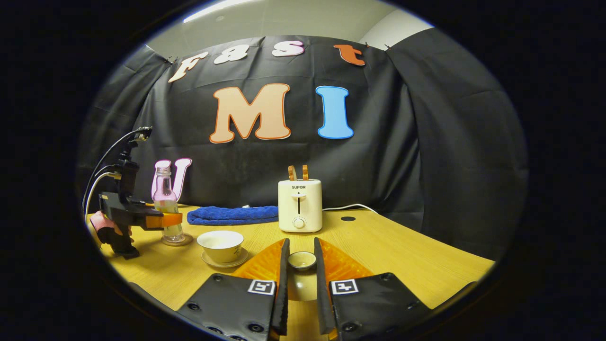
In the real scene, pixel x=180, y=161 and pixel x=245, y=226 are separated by 56.0 cm, point to point.
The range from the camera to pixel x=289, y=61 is 61.9 cm.
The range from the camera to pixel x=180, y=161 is 61.2 cm.
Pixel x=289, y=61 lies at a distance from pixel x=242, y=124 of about 49.4 cm.
